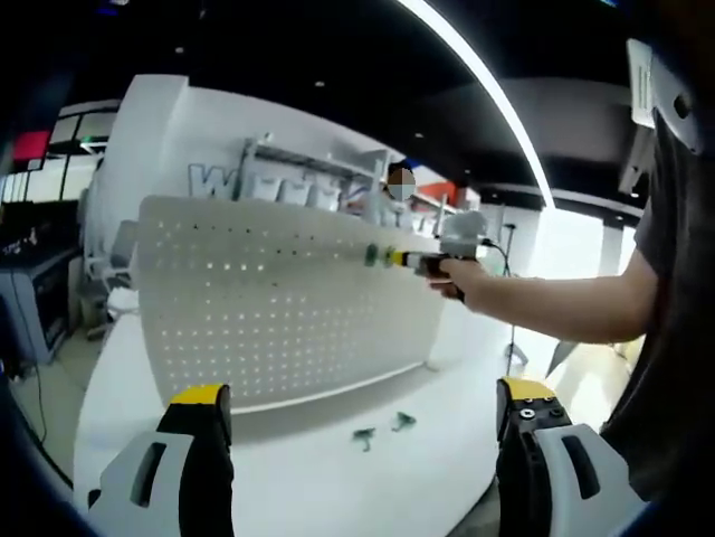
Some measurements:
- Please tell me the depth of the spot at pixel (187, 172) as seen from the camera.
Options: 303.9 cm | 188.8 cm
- 188.8 cm
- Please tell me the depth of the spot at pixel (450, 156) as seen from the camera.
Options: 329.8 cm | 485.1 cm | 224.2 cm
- 329.8 cm
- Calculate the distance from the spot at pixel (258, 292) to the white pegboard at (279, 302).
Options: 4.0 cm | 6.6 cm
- 4.0 cm
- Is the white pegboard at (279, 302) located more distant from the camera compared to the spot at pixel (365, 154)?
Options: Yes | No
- No
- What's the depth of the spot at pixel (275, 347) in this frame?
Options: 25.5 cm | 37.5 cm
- 37.5 cm
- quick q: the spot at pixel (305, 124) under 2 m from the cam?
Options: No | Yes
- No
